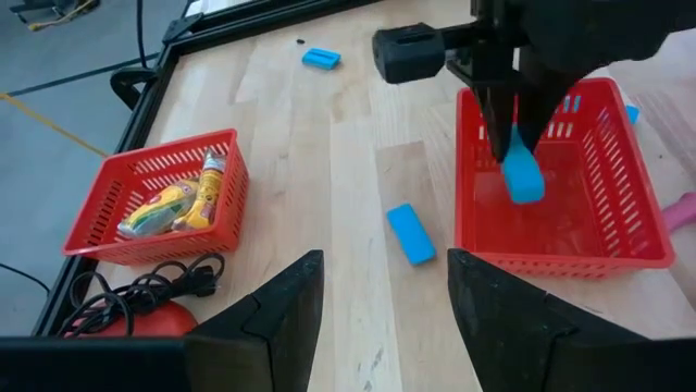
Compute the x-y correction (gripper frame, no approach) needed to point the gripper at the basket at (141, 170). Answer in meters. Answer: Move 0.234m left and 0.042m down.
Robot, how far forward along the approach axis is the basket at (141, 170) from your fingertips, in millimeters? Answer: 264mm.
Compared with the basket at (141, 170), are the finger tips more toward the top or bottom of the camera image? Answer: The finger tips are nearer the bottom of the camera image than the basket at (141, 170).
